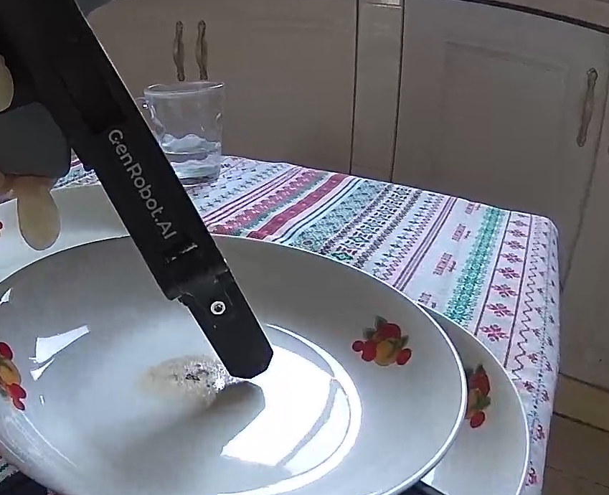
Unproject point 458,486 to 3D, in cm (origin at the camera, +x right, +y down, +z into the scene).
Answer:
(6.0, 8.4, 17.9)

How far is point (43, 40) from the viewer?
0.142m

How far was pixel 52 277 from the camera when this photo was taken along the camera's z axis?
181 millimetres

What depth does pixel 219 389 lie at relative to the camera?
0.553ft

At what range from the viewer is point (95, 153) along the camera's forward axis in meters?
0.144

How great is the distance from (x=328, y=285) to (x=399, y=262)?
185 millimetres

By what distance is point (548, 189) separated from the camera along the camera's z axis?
93.0 centimetres

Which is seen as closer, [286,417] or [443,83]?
[286,417]

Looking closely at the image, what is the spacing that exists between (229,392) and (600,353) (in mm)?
1046

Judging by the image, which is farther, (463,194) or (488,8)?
(463,194)

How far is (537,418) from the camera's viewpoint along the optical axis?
0.239m

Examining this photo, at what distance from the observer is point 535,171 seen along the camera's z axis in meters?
0.930

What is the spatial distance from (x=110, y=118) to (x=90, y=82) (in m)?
0.013

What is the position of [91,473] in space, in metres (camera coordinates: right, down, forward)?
(-0.056, 0.058, 0.124)

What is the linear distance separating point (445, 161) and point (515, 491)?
0.909 m

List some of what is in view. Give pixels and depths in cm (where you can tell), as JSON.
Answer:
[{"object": "top plate", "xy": [212, 377], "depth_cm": 17.3}, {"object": "glass mug", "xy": [187, 130]}]

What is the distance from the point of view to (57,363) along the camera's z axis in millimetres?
164

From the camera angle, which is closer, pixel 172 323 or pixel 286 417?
pixel 286 417
